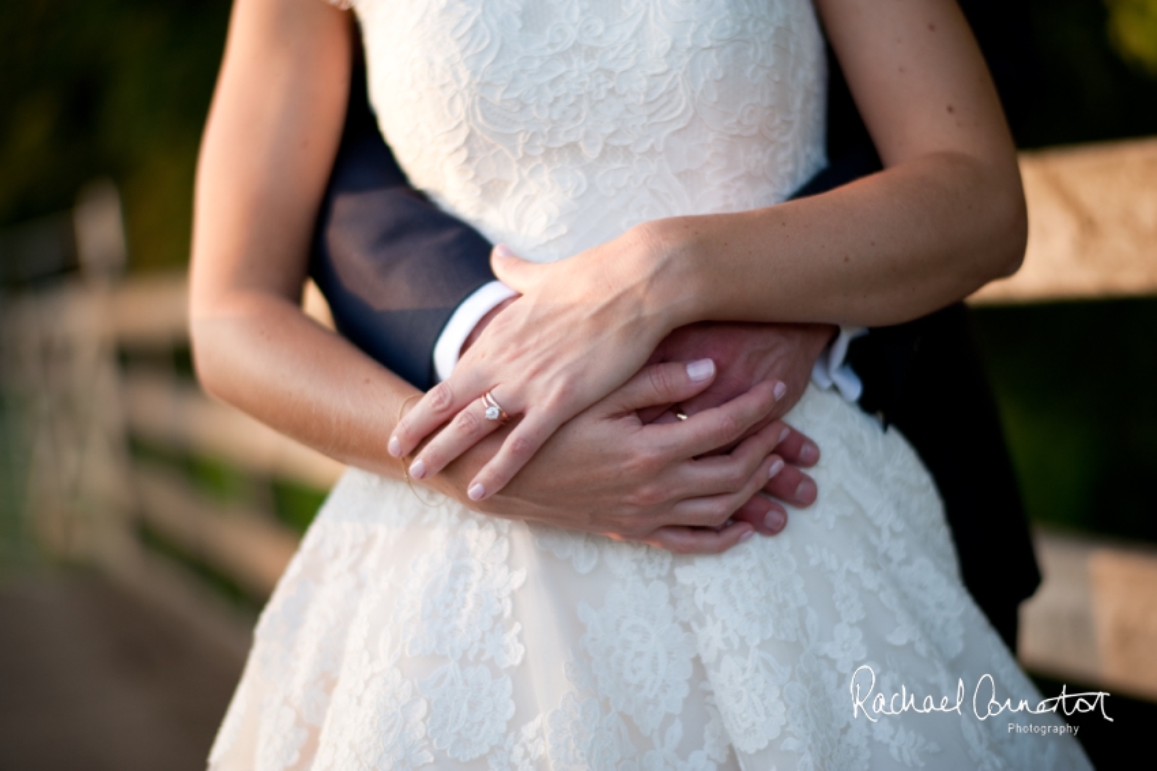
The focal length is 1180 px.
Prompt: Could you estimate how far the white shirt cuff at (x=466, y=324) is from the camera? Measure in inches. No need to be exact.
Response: 27 inches

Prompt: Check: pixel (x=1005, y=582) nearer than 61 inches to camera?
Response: yes

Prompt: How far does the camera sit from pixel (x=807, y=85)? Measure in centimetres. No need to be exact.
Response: 73 centimetres

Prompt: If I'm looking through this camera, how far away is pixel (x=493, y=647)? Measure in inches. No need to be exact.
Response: 26 inches

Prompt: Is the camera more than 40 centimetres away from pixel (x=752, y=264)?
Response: yes

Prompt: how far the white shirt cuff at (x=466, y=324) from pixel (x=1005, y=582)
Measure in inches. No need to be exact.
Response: 16 inches

